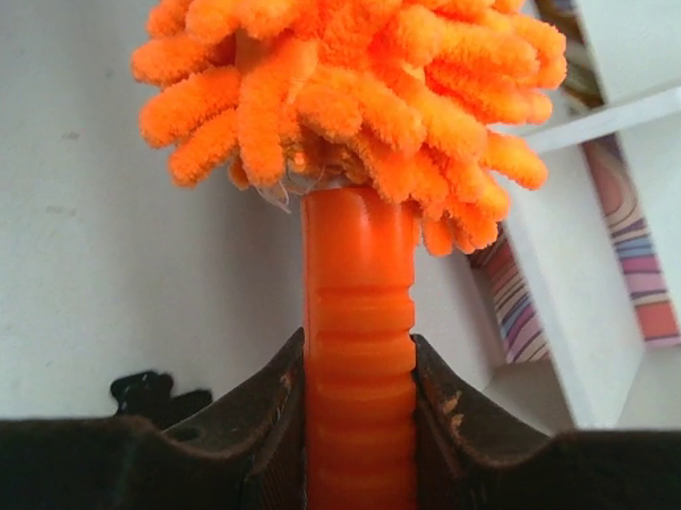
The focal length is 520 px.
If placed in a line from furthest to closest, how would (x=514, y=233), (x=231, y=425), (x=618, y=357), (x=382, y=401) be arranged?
(x=618, y=357) > (x=514, y=233) > (x=382, y=401) > (x=231, y=425)

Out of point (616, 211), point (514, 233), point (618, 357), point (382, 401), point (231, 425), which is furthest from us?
point (616, 211)

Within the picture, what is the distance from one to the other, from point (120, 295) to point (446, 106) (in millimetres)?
334

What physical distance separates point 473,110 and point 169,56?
0.056 meters

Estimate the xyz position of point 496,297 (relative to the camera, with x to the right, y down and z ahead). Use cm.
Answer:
(22.5, 6.1, 73.8)

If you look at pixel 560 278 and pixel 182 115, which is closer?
pixel 182 115

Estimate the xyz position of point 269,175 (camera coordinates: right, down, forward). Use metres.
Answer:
(-0.011, -0.013, 0.087)

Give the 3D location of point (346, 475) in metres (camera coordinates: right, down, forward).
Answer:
(0.001, 0.043, 0.100)

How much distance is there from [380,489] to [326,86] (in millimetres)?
75

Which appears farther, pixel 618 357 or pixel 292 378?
pixel 618 357

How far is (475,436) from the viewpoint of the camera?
73 millimetres

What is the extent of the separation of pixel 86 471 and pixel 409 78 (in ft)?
0.251

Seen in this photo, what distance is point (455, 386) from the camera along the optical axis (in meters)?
0.099

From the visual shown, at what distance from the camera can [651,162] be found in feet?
1.157

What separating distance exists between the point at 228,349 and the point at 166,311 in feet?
0.194

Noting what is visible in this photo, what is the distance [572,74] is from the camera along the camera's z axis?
38.8 centimetres

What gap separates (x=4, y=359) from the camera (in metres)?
0.312

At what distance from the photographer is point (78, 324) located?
0.346 m

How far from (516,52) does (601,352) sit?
11.36 inches

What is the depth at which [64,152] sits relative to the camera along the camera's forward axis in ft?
1.209

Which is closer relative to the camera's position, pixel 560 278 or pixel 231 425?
pixel 231 425

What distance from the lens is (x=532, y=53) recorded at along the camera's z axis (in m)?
0.090

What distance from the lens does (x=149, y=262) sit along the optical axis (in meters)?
0.391
